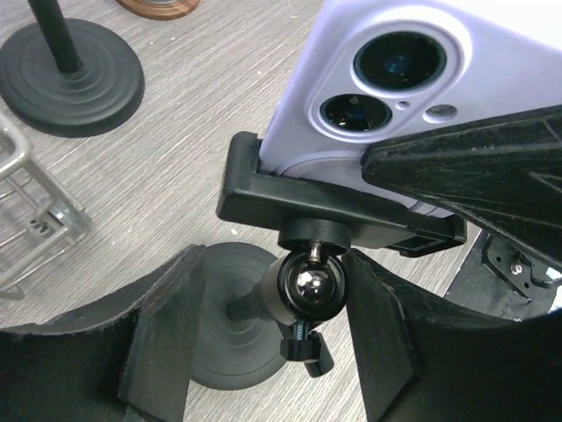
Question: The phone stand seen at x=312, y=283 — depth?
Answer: Close to 4.6 inches.

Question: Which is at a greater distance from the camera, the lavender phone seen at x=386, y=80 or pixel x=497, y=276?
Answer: Probably pixel x=497, y=276.

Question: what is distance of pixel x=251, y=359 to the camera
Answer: It's about 10.3 inches away.

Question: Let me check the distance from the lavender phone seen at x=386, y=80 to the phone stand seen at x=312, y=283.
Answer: Around 2.8 inches.

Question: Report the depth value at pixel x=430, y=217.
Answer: Approximately 4.8 inches.

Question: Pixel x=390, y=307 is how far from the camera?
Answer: Looks like 3.5 inches.

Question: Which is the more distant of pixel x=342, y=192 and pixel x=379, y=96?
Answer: Farther: pixel x=342, y=192

